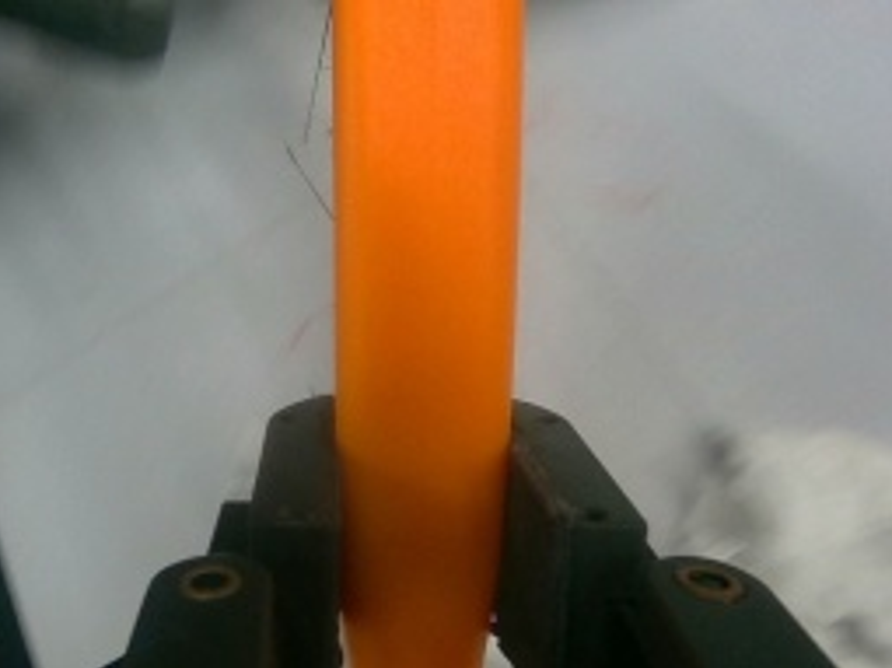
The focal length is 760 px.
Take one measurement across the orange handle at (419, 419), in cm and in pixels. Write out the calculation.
Actual size ≈ 2.0 cm
Edges: (337, 419), (508, 419)
Apparent size = 508 - 337 = 171 px
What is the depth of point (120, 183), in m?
0.27
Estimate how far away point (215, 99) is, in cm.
27.1
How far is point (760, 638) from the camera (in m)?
0.06
